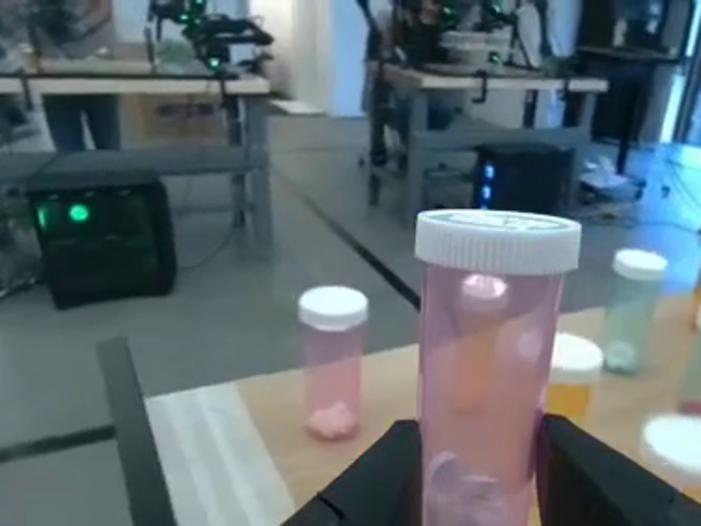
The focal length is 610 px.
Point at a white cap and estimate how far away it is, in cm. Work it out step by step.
Location: (481, 241)
Endpoints: (416, 238), (578, 247)
Size in the image = sqrt((578 - 416)^2 + (247 - 238)^2) = 162 px
Actual size ≈ 2.4 cm
Depth = focal length * actual size / size in the image = 610 * 2.4 / 162 = 9.0 cm
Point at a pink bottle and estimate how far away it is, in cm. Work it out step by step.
Location: (332, 306)
Endpoints: (332, 286), (332, 439)
Size in the image = 439 - 286 = 153 px
Actual size ≈ 6.5 cm
Depth = focal length * actual size / size in the image = 610 * 6.5 / 153 = 25.9 cm
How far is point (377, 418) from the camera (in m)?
0.277
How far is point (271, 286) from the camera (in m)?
2.649
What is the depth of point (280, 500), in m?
0.222
